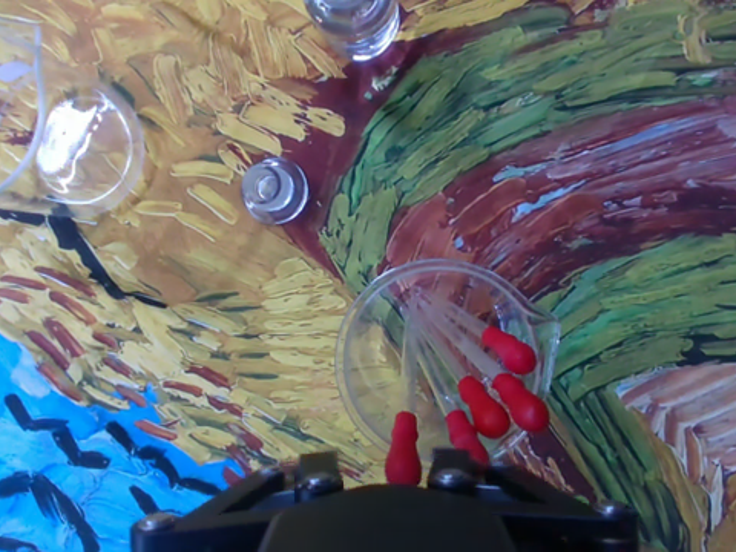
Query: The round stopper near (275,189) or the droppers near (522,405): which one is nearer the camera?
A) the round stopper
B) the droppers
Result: B
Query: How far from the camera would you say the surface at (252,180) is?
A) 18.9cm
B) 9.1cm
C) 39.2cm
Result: C
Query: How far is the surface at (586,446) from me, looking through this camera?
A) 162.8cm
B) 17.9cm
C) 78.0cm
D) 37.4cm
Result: D
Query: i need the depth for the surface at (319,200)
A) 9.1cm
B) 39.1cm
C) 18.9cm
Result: B
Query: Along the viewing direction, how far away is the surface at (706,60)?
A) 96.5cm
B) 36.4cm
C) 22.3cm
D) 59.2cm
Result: B
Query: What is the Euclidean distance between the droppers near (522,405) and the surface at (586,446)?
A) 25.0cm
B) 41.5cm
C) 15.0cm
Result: C
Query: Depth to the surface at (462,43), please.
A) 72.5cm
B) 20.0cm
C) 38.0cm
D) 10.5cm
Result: C
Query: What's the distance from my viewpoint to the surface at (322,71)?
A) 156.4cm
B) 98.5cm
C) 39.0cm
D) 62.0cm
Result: C
